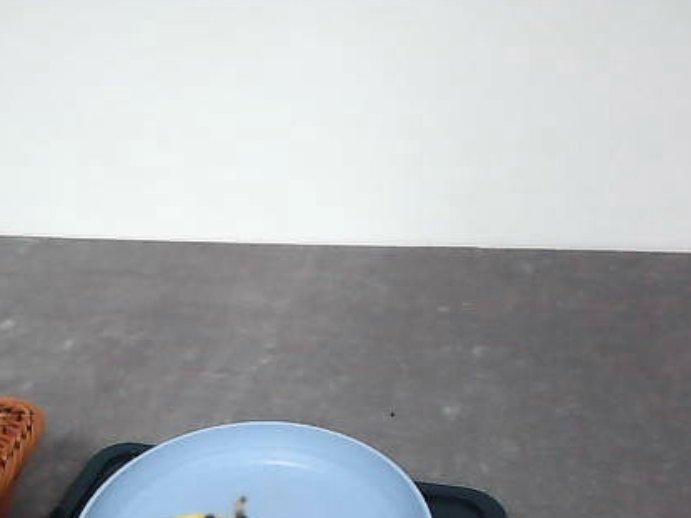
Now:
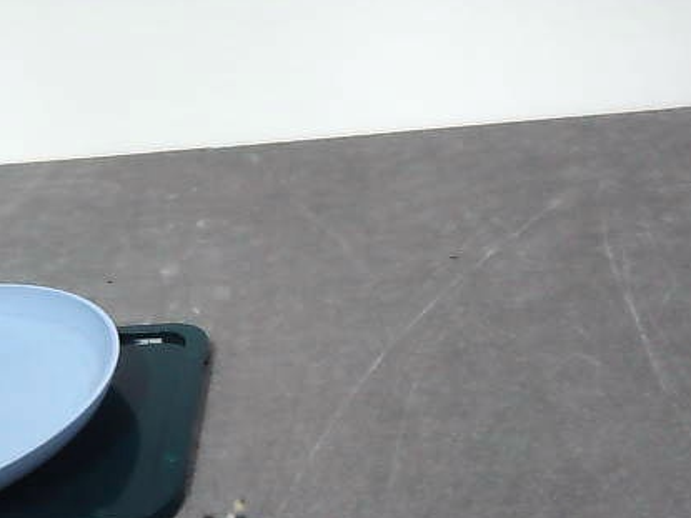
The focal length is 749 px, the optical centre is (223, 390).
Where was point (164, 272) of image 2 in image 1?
[446, 411]
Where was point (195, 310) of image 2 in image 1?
[483, 468]
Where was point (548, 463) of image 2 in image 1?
out of view
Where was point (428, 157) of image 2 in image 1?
out of view
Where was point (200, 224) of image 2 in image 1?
[477, 352]
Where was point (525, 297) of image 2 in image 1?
out of view
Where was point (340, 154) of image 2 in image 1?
[621, 275]
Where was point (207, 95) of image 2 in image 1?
[484, 199]
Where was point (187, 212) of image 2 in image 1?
[462, 334]
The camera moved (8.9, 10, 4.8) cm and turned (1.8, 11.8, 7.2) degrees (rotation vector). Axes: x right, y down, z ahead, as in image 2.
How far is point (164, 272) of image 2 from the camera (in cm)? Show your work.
Same point in image 1: (446, 411)
Lens distortion: small
Without the rotation = (446, 411) rotated by (-1.8, -11.8, -7.2) degrees = (288, 416)
Parallax in y = 416 - 272 = 144 px
Pixels from centre = 416 - 390 = 26 px
Depth = (focal length * move down - pixels from centre * move ahead) / parallax = (749 * 10 - 26 * 4.8) / 144 = (7490 - 124.8) / 144 = 7365.2 / 144 = 51.1 cm
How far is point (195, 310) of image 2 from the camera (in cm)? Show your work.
Same point in image 1: (483, 468)
Lens distortion: small
Without the rotation = (483, 468) rotated by (-1.8, -11.8, -7.2) degrees = (329, 465)
Parallax in y = 465 - 310 = 155 px
Pixels from centre = 465 - 390 = 75 px
Depth = (focal length * move down - pixels from centre * move ahead) / parallax = (749 * 10 - 75 * 4.8) / 155 = (7490 - 360) / 155 = 7130 / 155 = 46.0 cm
